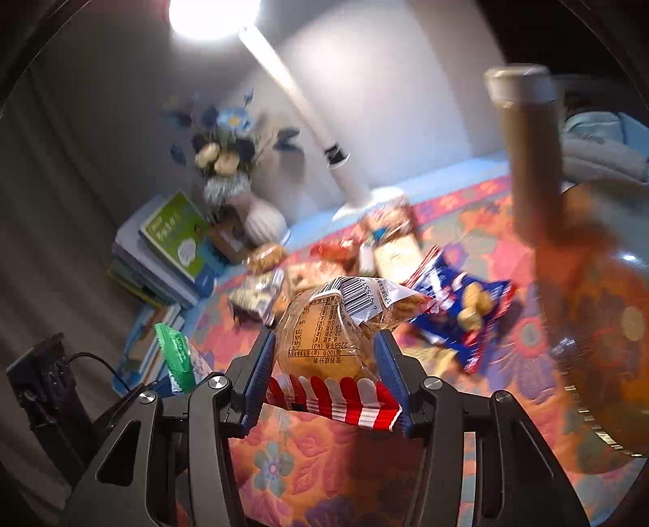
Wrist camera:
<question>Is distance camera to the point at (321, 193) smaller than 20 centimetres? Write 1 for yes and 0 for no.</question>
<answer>0</answer>
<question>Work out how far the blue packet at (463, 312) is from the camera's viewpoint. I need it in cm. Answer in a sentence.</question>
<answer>The range from the camera to the blue packet at (463, 312) is 19 centimetres.</answer>
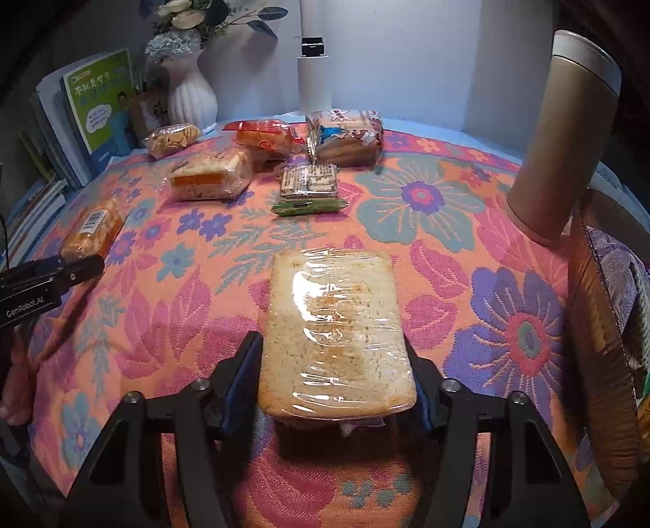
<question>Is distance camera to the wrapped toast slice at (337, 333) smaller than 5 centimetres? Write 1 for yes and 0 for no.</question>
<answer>0</answer>
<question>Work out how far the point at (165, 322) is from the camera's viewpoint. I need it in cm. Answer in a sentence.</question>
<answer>The range from the camera to the point at (165, 322) is 13 centimetres.</answer>
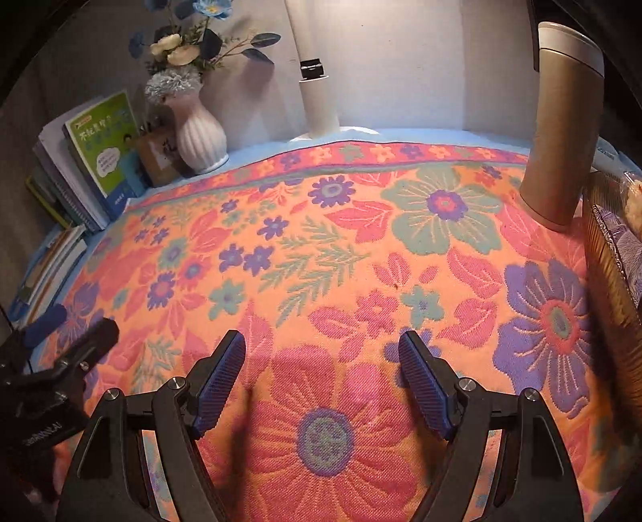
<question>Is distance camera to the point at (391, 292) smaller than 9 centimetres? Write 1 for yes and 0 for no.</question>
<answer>0</answer>
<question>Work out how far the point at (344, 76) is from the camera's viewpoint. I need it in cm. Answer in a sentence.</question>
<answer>The range from the camera to the point at (344, 76) is 32 centimetres.</answer>
